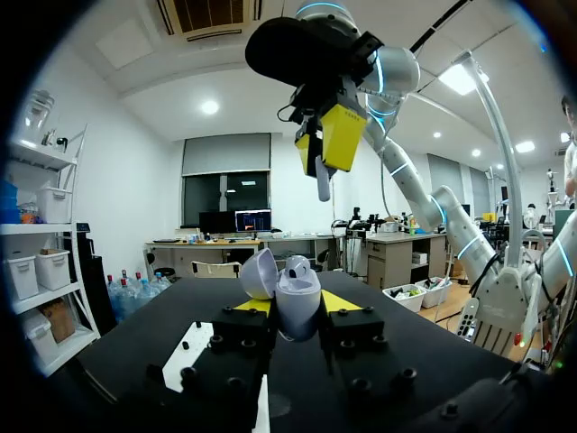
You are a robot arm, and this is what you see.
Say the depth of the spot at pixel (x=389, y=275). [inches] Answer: around 64.9 in
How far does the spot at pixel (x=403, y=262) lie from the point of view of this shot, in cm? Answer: around 169.1 cm
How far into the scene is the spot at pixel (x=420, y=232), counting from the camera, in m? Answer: around 2.025 m
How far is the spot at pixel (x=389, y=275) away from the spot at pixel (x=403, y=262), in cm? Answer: around 21.5 cm
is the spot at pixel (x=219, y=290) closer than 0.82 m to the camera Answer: yes
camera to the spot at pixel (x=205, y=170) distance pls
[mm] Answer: around 2855 mm
